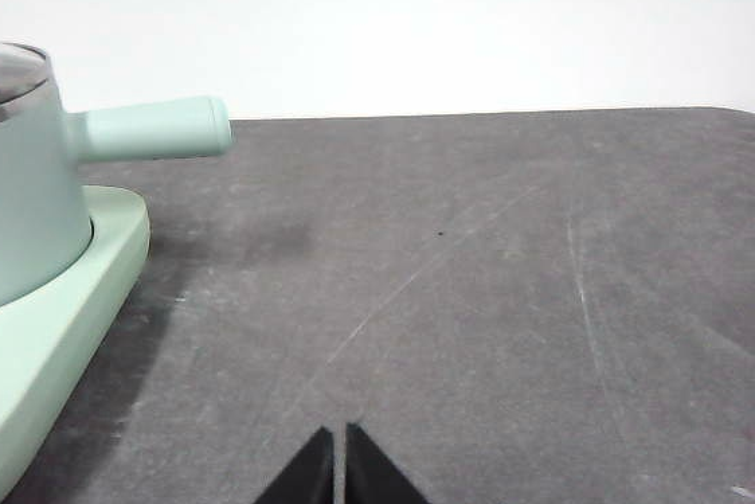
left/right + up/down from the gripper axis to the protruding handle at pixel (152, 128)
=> Left: 9.6 centimetres and up: 4.2 centimetres.
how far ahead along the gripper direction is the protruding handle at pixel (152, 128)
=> About 22.3 centimetres.
